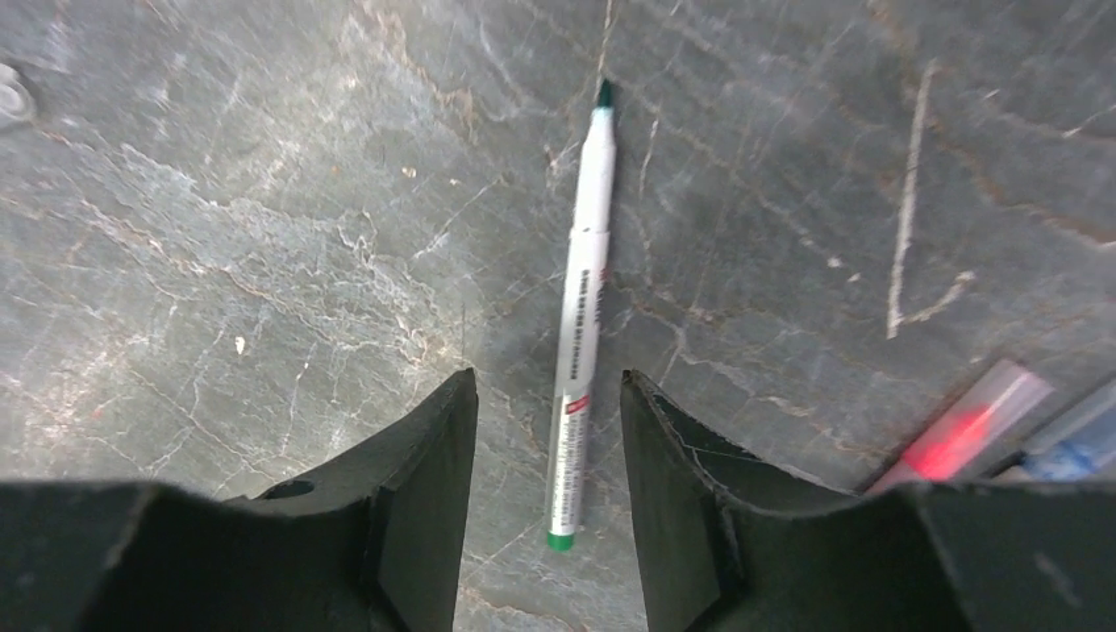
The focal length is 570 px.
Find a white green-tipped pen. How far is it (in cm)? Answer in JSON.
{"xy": [583, 317], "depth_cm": 14.9}
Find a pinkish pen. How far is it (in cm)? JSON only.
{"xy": [967, 432], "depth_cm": 15.4}
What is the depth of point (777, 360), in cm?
16.0
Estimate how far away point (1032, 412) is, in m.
0.160
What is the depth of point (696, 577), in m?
0.065
